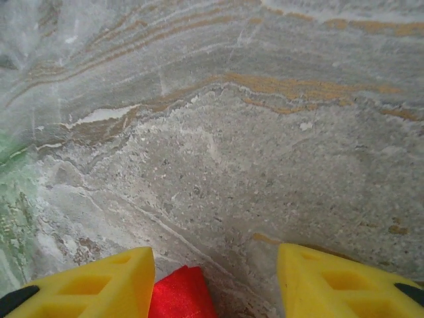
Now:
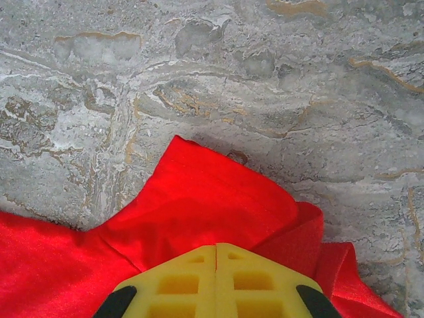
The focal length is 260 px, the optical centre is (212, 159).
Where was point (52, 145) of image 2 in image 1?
out of view
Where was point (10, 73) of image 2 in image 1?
[165, 254]
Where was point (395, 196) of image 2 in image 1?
out of view
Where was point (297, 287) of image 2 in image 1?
on the gripper
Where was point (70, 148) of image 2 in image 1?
out of view
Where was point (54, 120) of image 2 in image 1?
out of view
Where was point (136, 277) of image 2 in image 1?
on the gripper
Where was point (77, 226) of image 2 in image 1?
out of view
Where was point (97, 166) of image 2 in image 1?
out of view
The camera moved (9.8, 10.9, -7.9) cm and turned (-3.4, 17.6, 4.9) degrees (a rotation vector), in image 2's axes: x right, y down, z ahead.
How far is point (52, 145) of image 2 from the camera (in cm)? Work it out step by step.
Same point in image 1: out of view, so can't triangulate
Depth ≈ 19.6 cm
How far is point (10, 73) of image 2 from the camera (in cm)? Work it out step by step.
Same point in image 1: (165, 254)
Lens distortion: small
With the camera's turn undone = (165, 254) rotated by (3.4, -17.6, -4.9) degrees = (86, 253)
Parallax in y = 253 - 73 = 180 px
Pixels from centre = 253 - 159 = 94 px
Depth = (focal length × move down - pixels from centre × move ahead) / parallax = (260 × 10.9 - 94 × (-7.9)) / 180 = (2834 - (-742.6)) / 180 = 3576.6 / 180 = 19.9 cm
